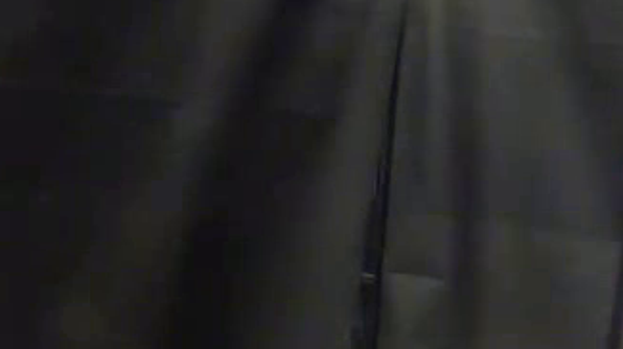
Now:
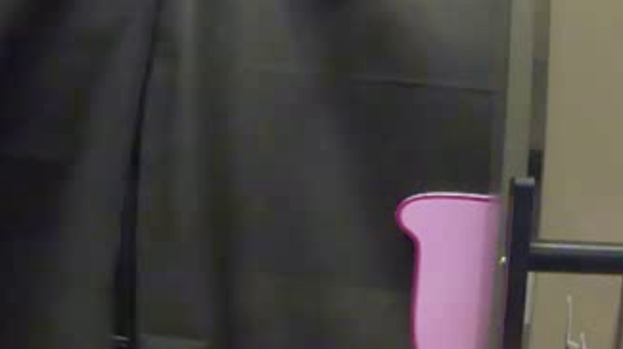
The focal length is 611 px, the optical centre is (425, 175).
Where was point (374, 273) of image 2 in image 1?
[603, 223]
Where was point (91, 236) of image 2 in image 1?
[348, 181]
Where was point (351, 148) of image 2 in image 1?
[586, 106]
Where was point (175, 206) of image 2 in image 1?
[426, 157]
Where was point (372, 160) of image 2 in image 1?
[605, 116]
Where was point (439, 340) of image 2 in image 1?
out of view
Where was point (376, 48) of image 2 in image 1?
[609, 15]
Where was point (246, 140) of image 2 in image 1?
[492, 100]
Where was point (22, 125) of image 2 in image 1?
[288, 83]
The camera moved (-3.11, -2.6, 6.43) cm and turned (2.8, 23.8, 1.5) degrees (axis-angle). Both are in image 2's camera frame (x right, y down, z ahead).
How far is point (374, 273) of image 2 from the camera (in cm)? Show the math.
Match in image 1: (603, 223)
Lens distortion: too large to triangulate
Estimated depth ~ 73.6 cm
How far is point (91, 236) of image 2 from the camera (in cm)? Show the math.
Match in image 1: (348, 181)
Lens distortion: too large to triangulate
Estimated depth ~ 59.6 cm
